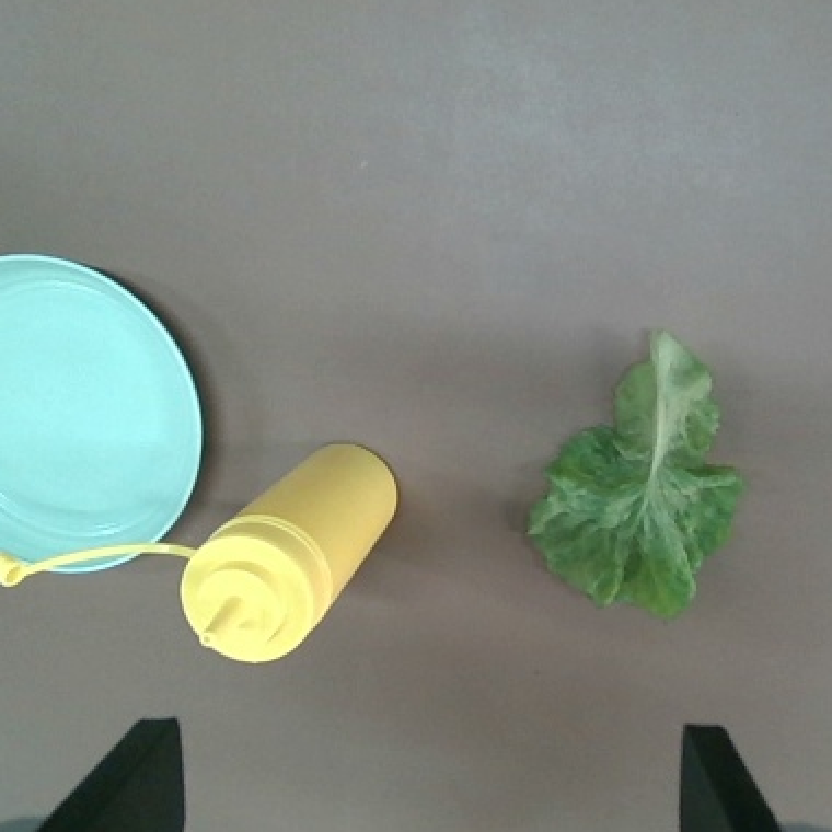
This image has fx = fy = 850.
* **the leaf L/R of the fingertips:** Right.
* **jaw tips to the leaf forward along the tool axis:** 13.3 inches.
